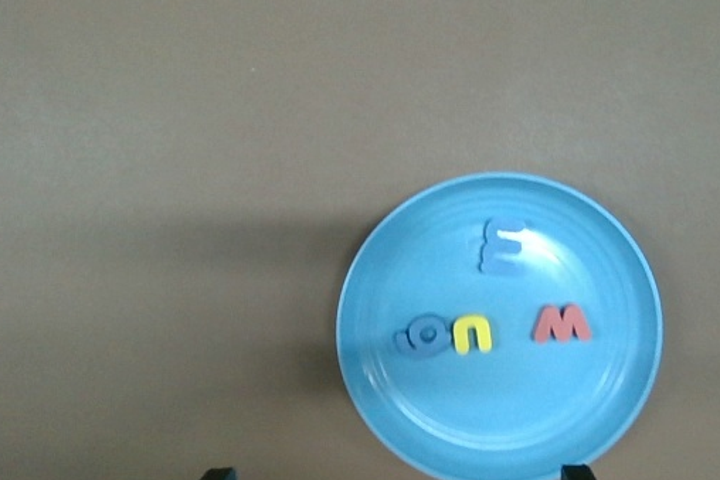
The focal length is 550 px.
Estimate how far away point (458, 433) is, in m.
0.358
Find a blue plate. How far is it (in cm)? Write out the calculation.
Location: (501, 324)
Endpoints: (338, 331), (661, 331)
Size in pixels = 661 - 338 = 323 px
Physical size ~ 19.5 cm
Depth = focal length * physical size / size in pixels = 550 * 19.5 / 323 = 33.2 cm
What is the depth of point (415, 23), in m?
0.333
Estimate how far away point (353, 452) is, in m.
0.373
